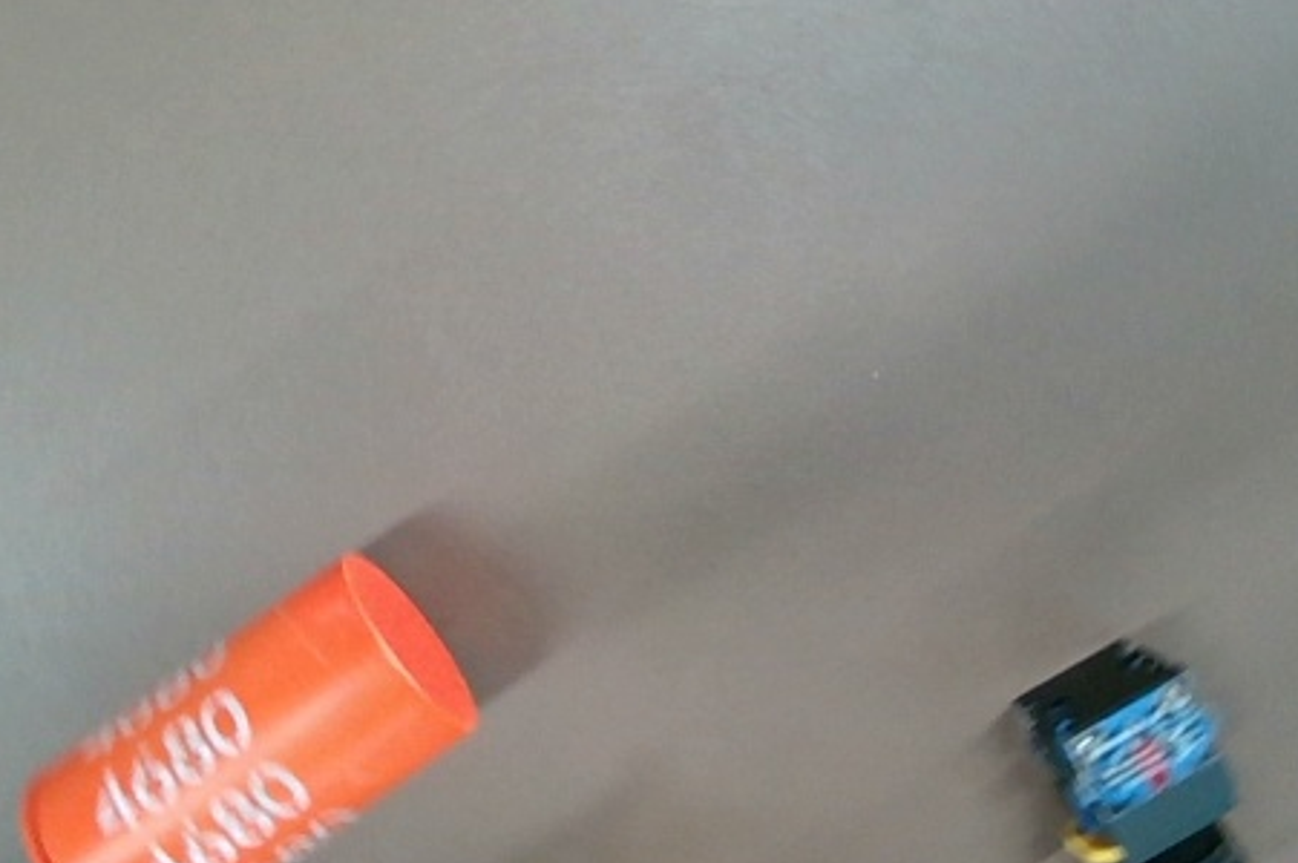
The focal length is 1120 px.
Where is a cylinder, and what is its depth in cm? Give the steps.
Location: (335, 694)
Edges: (179, 671), (306, 850)
Span in the image = sqrt((306 - 179)**2 + (850 - 671)**2) = 219 px
Real span ~ 4.5 cm
Distance from the camera = focal length * real span / span in the image = 1120 * 4.5 / 219 = 23.0 cm
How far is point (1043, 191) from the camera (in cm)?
26.2
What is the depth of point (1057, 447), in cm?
27.3
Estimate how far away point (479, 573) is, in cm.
25.7
